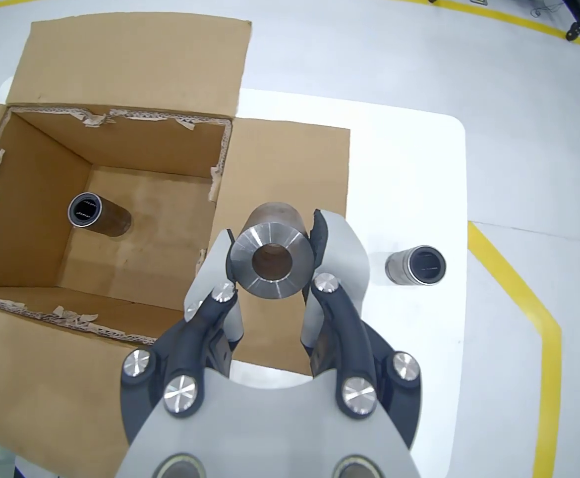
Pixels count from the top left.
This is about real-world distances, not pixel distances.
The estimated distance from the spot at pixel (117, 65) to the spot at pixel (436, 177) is 0.481 m.
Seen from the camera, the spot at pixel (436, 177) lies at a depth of 0.399 m.
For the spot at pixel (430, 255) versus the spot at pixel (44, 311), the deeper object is the spot at pixel (430, 255).
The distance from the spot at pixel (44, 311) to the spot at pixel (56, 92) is 0.246 m.
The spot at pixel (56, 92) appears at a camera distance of 0.238 m.
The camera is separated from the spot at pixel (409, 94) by 1.162 m.
